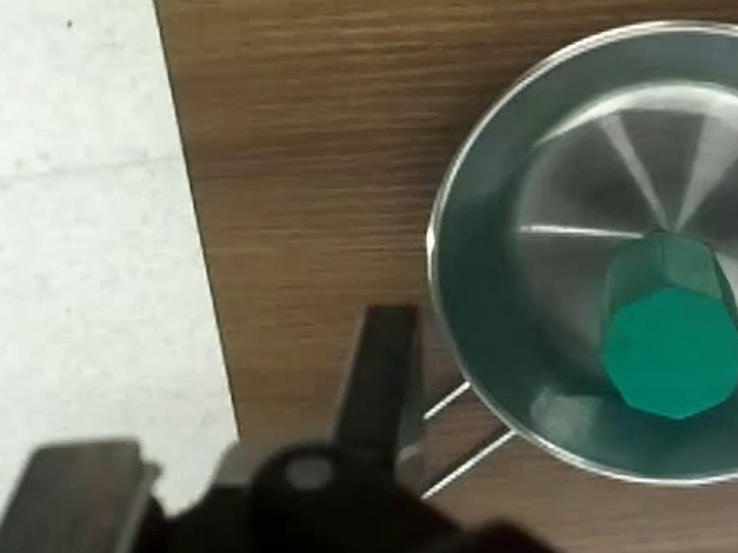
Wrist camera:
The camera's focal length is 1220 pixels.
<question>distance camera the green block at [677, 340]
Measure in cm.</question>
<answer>I'd say 31.4cm.</answer>
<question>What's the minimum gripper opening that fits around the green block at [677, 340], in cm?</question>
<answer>3.6cm wide.</answer>
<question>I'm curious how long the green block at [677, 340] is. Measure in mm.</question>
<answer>It's about 52mm long.</answer>
